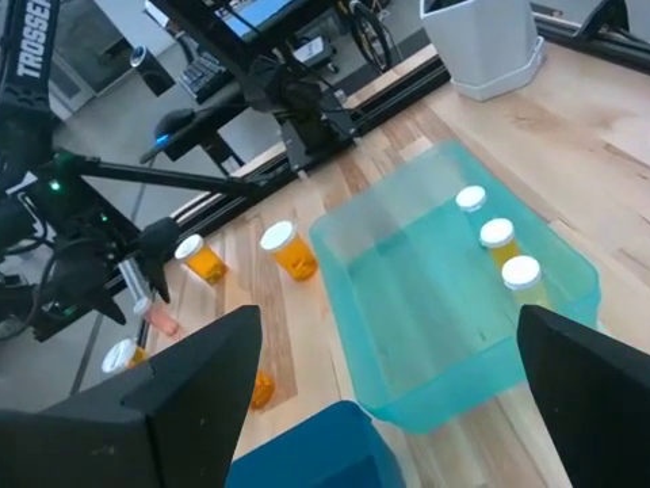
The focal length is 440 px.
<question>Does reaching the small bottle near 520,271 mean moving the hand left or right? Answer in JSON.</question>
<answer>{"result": "right"}</answer>
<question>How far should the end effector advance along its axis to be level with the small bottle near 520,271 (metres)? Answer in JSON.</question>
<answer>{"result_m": 0.201}</answer>
